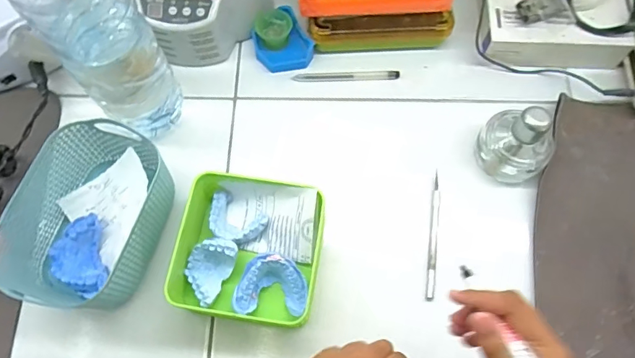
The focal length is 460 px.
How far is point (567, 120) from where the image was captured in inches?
20.59

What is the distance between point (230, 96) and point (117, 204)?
17.8 centimetres

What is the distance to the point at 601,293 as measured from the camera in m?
0.46

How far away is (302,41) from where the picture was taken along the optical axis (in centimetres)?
55.8

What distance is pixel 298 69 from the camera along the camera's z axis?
1.832ft

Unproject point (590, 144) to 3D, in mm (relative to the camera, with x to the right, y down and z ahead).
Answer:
(307, -39, 516)

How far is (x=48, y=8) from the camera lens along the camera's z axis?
1.093 feet

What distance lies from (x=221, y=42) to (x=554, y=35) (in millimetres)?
381

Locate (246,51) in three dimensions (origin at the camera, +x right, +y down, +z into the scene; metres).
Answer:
(-0.088, -0.158, 0.567)

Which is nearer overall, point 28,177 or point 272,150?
point 28,177

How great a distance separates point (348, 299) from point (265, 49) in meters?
0.31

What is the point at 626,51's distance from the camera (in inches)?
21.16

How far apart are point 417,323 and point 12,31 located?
0.52m

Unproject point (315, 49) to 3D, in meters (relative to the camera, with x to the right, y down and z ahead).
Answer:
(-0.003, -0.156, 0.556)

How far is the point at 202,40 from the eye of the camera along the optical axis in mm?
523

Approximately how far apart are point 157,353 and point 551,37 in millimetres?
542

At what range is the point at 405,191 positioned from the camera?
51.2 cm

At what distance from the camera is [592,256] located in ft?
1.55

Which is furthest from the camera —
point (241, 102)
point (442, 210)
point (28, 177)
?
point (241, 102)

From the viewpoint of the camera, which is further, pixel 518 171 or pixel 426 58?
pixel 426 58

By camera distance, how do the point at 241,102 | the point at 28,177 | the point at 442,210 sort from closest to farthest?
the point at 28,177 < the point at 442,210 < the point at 241,102

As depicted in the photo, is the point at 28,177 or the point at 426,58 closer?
the point at 28,177

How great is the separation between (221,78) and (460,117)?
28.9 centimetres
